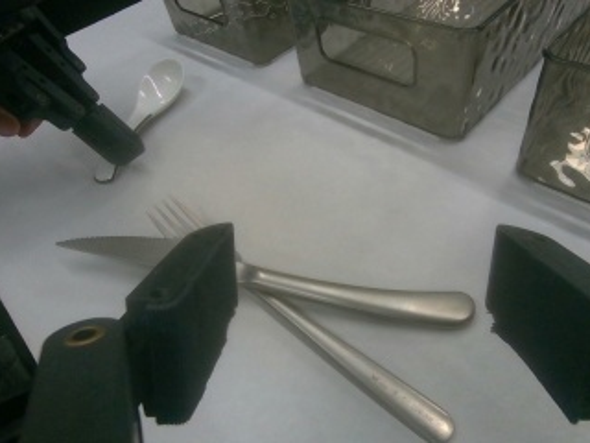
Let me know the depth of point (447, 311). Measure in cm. It's about 18.4 cm away.
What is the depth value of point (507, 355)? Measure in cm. The camera is 17.0 cm from point (507, 355).
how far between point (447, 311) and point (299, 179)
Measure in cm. Best guess: 12.8 cm.
